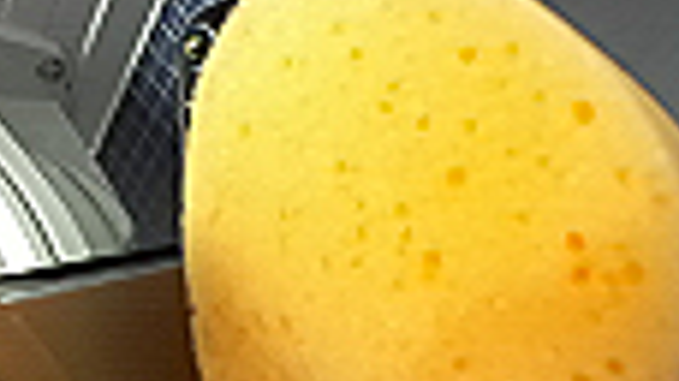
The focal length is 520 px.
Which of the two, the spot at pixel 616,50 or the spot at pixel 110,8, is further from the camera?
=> The spot at pixel 110,8.
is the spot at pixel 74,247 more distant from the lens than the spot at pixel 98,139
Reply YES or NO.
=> NO.
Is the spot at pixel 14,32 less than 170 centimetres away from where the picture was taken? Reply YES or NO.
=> YES.
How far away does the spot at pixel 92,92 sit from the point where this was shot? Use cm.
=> 104.4 centimetres.
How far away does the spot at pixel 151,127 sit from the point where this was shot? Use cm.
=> 105.8 centimetres.
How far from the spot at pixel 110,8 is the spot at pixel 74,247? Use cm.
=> 57.4 centimetres.
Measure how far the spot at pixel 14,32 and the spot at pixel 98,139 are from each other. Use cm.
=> 27.4 centimetres.
